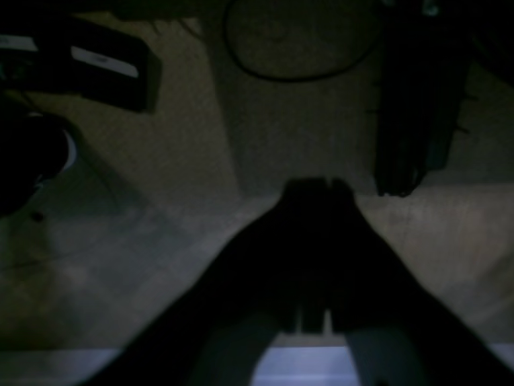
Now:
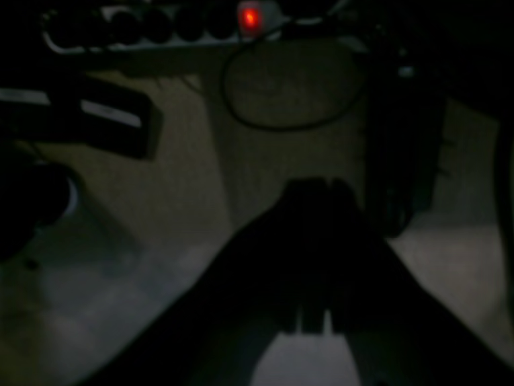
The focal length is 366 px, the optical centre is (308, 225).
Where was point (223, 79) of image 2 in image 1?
[225, 22]
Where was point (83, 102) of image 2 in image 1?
[74, 49]
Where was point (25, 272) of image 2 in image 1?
[32, 224]
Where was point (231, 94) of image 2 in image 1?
[234, 40]
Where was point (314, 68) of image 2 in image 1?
[326, 11]
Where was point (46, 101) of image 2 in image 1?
[33, 47]
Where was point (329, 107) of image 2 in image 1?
[342, 56]
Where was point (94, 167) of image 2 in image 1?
[91, 119]
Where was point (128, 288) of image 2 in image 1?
[135, 241]
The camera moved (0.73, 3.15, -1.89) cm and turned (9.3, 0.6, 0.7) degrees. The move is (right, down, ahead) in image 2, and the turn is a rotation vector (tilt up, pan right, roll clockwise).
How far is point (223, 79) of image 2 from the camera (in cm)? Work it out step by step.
Same point in image 1: (225, 22)
Lens distortion: small
With the camera's turn undone = (225, 22) rotated by (-9.3, -0.6, -0.7) degrees = (225, 94)
Parallax in y = 94 − 79 = 15 px
Pixels from centre = 94 − 225 = -131 px
Depth = (focal length × move down − pixels from centre × move ahead) ÷ parallax = (366 × 3.15 − (-131) × (-1.89)) ÷ 15 = (1152.9 − 247.59) ÷ 15 = 905.31 ÷ 15 = 60.4 cm
